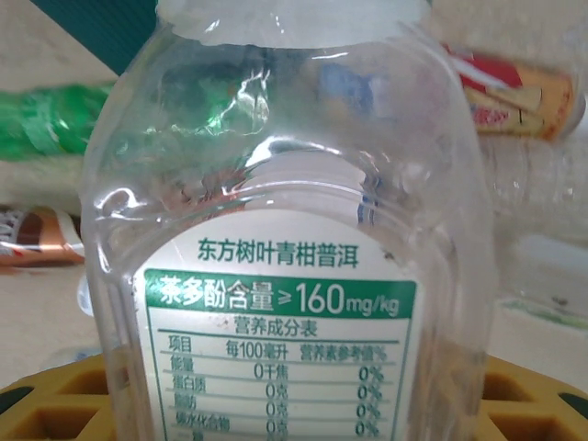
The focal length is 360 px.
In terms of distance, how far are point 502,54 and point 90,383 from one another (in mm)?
358

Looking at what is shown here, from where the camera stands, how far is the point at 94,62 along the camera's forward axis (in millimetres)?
371

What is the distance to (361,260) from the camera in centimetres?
4.9

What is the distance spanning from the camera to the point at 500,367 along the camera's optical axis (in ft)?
0.223

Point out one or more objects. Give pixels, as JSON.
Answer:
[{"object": "clear bottle", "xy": [286, 230]}]

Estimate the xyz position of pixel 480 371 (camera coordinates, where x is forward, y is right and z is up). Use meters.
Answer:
(0.066, 0.035, -0.028)

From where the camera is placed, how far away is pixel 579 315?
19.2 centimetres

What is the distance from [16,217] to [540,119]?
38.0cm

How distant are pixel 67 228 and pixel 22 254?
36 millimetres

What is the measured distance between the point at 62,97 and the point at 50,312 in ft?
0.591

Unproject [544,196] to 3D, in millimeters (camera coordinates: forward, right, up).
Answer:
(212, 149, 13)

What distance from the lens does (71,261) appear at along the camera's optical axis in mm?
279

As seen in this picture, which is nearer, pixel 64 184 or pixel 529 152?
pixel 529 152

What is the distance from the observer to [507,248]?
0.695 feet

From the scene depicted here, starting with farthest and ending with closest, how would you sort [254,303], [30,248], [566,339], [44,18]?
[44,18] → [30,248] → [566,339] → [254,303]

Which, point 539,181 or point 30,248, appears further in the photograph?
point 30,248

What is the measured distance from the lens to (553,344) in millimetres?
241

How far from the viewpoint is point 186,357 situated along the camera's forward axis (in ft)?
0.166
